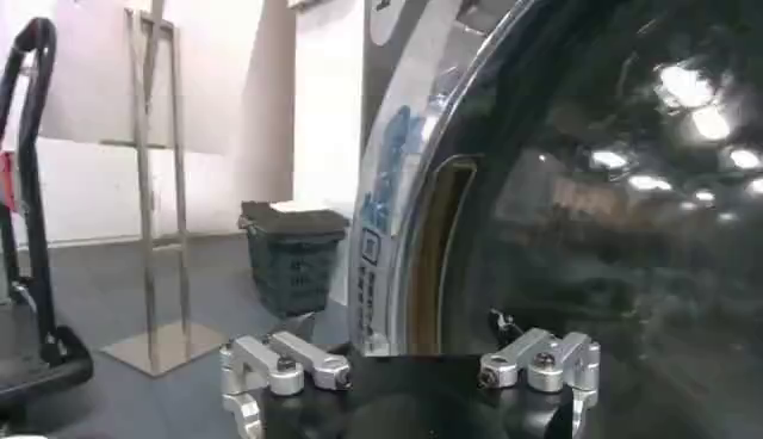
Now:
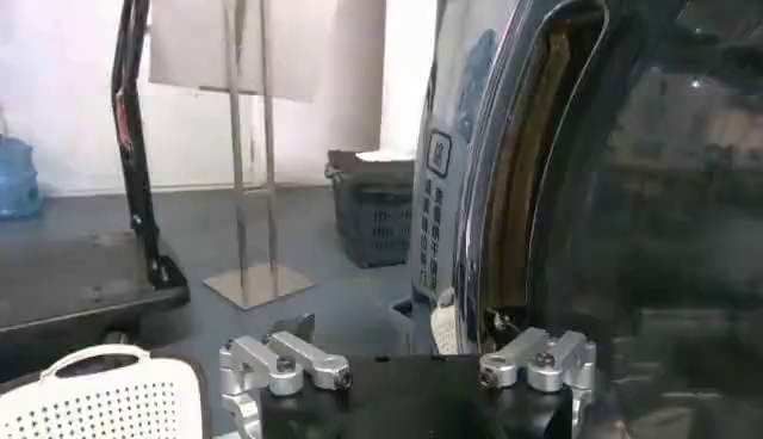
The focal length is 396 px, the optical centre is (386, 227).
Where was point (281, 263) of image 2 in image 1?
[194, 320]
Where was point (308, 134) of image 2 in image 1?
[217, 182]
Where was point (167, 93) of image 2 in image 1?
[52, 141]
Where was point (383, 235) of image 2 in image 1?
[302, 284]
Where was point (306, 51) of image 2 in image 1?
[219, 107]
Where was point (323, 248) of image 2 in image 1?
[239, 301]
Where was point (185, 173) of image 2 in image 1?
[73, 227]
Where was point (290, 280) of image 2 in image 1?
[204, 339]
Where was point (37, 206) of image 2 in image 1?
out of view
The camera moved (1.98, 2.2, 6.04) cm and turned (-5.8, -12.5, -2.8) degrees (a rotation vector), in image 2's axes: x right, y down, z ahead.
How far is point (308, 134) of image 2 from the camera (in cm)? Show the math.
Match in image 1: (217, 182)
Lens distortion: small
Corrected for the turn = (217, 182) rotated by (5.8, 12.5, 2.8) degrees = (313, 139)
Disparity in x = 313 - 308 = 5 px, too small to triangulate
Depth ~ 291.4 cm
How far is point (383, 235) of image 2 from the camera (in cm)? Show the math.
Match in image 1: (302, 284)
Lens distortion: small
Corrected for the turn = (302, 284) rotated by (5.8, 12.5, 2.8) degrees = (388, 241)
Disparity in y = 241 - 235 = 6 px, too small to triangulate
Depth ~ 145.5 cm
